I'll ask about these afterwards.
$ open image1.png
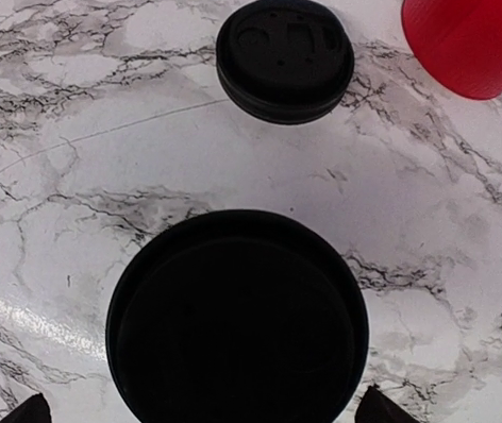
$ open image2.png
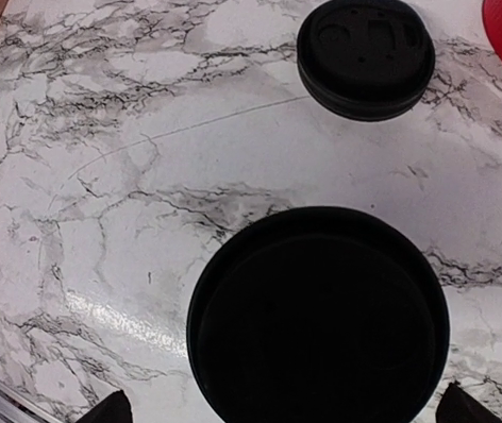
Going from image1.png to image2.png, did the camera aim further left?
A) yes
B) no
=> A) yes
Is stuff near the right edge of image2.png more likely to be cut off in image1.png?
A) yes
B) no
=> B) no
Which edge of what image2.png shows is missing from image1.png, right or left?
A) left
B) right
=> A) left
